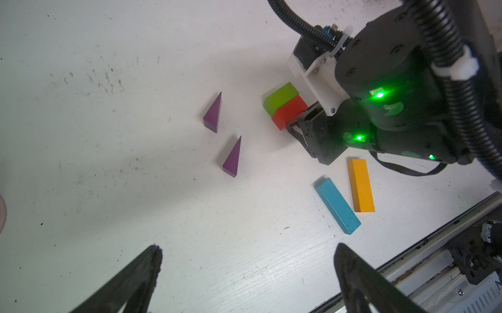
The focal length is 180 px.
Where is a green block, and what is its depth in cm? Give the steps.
Position in the image: (286, 92)
Opposite edges: (265, 110), (294, 86)
Size in the image = √((294 - 265)² + (110 - 86)²) = 38 px
True size ≈ 6.8 cm
Distance = focal length · true size / size in the image = 180 · 6.8 / 38 = 32.2 cm
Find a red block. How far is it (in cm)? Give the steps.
Position in the image: (295, 107)
Opposite edges: (275, 124), (303, 100)
Size in the image = √((303 - 275)² + (124 - 100)²) = 37 px
True size ≈ 6.6 cm
Distance = focal length · true size / size in the image = 180 · 6.6 / 37 = 32.1 cm
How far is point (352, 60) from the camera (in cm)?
13.4
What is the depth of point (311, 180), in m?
0.322
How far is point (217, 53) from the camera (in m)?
0.361
